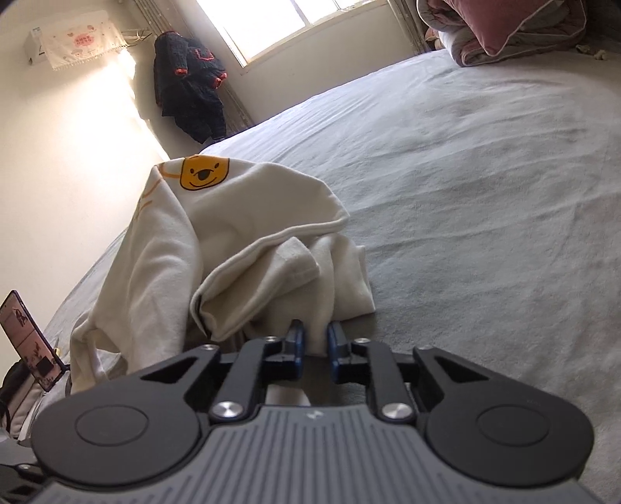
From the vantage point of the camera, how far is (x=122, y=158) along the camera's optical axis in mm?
1787

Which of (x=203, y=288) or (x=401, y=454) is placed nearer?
(x=401, y=454)

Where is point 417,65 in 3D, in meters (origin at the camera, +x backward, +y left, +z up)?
(-0.837, -0.383, 0.705)

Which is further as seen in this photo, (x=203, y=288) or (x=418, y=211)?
(x=418, y=211)

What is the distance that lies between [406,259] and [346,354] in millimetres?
121

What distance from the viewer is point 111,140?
66.73 inches

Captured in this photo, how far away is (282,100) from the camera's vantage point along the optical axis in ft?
7.675

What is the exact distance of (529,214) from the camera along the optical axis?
0.162m

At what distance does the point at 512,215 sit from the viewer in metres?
0.171

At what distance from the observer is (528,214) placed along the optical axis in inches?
6.40

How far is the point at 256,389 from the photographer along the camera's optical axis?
0.068m

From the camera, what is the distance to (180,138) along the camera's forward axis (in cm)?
222.9

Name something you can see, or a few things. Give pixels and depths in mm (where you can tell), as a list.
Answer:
- cream sweatshirt (240, 240)
- grey bed (484, 194): 203 mm

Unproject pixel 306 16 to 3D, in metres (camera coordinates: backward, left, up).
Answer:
(-1.821, 0.055, 2.061)

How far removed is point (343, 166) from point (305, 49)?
2.264 meters

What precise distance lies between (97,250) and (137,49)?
6.576 ft

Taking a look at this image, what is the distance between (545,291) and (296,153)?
0.518 m

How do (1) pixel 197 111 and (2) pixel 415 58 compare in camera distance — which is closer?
(2) pixel 415 58
